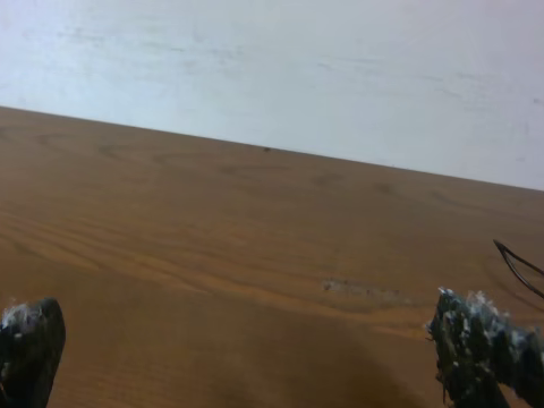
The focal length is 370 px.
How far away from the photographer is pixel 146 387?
0.247m

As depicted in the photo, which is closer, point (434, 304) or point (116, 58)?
point (434, 304)

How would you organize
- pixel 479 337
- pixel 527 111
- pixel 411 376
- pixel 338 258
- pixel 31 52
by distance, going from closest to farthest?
pixel 479 337 → pixel 411 376 → pixel 338 258 → pixel 527 111 → pixel 31 52

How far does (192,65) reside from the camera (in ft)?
1.863

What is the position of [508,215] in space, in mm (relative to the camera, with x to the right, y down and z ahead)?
(315, 16, 519)

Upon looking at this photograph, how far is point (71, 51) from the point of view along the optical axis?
0.579 m

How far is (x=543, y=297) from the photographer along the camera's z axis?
38.4 cm

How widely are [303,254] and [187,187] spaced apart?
0.184 metres

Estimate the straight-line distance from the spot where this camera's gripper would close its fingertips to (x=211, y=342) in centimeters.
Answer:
20.8

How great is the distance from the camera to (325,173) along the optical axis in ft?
1.838

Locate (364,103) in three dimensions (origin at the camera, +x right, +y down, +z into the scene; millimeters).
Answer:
(138, -151, 566)

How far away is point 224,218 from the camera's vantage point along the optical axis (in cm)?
43.2

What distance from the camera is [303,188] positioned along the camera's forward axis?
0.514m

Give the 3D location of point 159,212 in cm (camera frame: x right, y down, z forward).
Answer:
(-13.3, 1.0, 42.3)

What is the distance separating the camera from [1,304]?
0.284m

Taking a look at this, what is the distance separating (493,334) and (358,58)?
522 millimetres

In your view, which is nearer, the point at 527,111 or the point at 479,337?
the point at 479,337

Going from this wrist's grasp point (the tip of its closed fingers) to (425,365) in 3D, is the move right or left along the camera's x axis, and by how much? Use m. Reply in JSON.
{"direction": "right", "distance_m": 0.127}

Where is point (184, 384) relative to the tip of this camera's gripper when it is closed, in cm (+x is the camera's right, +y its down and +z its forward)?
(-5.3, 9.2, 15.8)

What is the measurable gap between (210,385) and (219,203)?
241mm

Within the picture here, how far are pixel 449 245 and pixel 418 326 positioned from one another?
150mm

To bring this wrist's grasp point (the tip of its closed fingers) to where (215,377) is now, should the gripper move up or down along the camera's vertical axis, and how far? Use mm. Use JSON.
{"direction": "down", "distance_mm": 90}

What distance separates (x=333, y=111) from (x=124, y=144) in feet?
1.095

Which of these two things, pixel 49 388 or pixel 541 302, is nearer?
pixel 49 388

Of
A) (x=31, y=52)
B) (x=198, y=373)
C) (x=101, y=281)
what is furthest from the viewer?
(x=31, y=52)

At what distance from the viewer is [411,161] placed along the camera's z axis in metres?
0.601

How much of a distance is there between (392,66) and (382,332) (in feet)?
1.259
